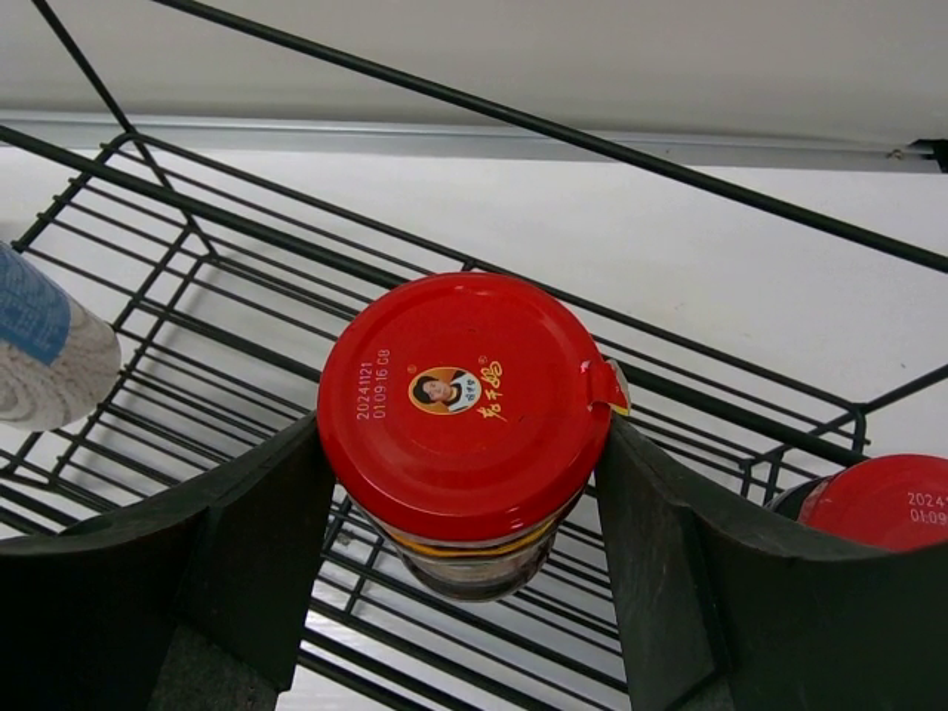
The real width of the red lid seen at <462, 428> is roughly 0.064 meters.
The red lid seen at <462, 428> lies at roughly 0.125 meters from the camera.
